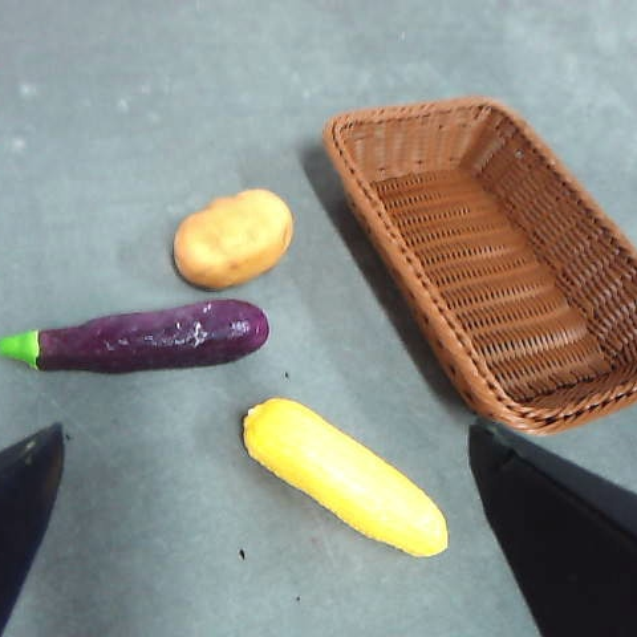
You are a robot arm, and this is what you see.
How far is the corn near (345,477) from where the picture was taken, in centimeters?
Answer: About 34.2 cm.
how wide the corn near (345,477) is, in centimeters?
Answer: About 4.1 cm across.
